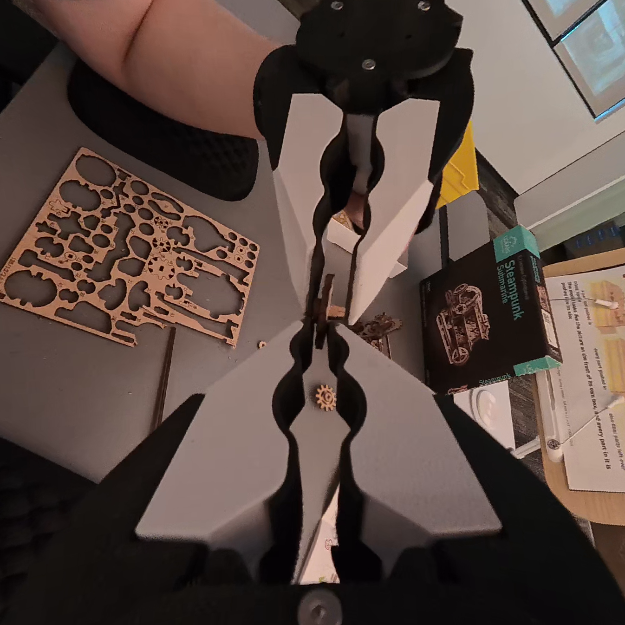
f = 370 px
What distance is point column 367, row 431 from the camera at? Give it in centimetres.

8.1

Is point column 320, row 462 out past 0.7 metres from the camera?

nope

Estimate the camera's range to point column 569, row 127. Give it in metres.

2.983

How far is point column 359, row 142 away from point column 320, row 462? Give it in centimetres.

30.0

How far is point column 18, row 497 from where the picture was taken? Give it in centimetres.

22.2

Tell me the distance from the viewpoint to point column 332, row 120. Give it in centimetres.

17.1

